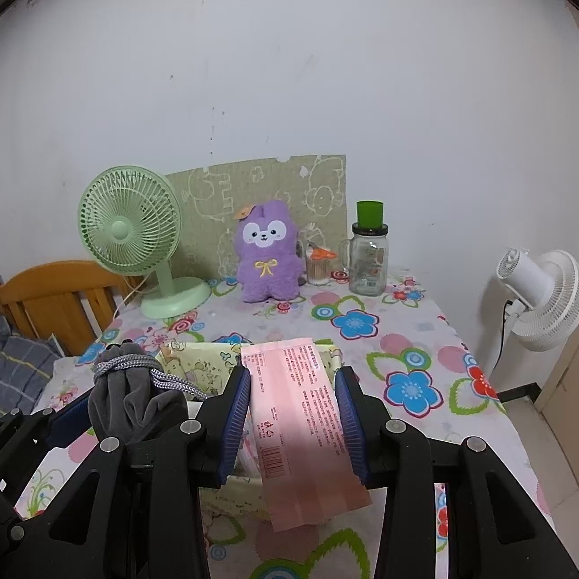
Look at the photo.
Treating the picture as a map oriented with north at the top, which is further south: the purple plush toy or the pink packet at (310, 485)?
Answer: the pink packet
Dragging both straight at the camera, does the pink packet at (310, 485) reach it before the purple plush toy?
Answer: yes
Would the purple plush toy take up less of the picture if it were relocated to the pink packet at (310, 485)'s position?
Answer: no
